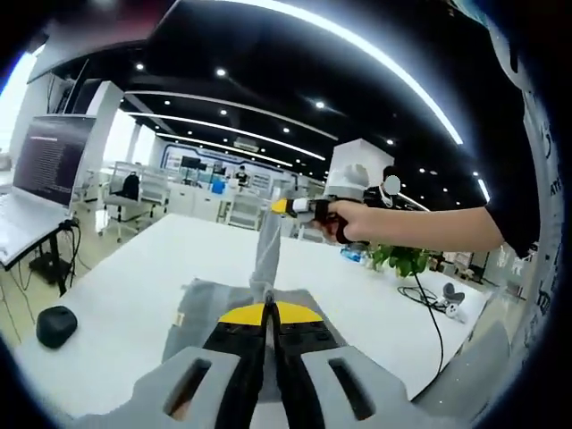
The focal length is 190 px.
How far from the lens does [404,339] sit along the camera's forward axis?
0.353 m

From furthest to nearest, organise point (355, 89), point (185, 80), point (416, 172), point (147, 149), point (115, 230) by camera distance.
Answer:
point (147, 149), point (416, 172), point (185, 80), point (355, 89), point (115, 230)

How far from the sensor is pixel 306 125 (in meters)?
3.922

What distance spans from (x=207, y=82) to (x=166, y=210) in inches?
101.14

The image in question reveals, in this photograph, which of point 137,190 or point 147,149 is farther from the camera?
point 147,149

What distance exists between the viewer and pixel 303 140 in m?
5.042

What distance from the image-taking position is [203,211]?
2.653 m

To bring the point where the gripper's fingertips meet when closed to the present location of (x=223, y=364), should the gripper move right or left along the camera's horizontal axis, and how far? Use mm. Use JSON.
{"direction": "left", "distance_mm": 17}

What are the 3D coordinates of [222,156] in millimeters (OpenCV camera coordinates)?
(-1714, -1818, 5370)

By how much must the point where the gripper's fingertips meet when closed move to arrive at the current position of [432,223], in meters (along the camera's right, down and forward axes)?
(0.208, -0.041, 0.068)

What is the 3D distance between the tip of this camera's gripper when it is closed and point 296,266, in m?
0.678

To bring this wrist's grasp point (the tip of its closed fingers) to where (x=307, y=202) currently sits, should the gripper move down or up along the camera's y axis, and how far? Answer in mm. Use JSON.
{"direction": "up", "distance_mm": 75}

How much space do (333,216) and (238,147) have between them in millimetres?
5635

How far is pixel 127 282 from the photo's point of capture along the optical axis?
0.312 metres

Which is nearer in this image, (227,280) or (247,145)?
(227,280)

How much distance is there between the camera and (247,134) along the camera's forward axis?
517.3 cm

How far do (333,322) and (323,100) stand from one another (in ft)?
11.438

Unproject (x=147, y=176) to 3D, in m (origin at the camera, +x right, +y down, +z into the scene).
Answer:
(-1.954, -0.600, 2.275)

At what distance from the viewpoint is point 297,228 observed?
311.4 centimetres

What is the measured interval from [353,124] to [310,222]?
3.836 metres

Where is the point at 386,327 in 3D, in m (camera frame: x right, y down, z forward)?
(0.313, 0.321, 0.414)

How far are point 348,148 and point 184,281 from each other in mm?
4174

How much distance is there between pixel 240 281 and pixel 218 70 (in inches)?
137.55

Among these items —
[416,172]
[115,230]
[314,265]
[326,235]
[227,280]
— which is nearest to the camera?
[326,235]

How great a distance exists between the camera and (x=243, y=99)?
3.375m

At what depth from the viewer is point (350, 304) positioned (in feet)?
1.768

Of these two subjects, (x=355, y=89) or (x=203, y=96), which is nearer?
(x=355, y=89)
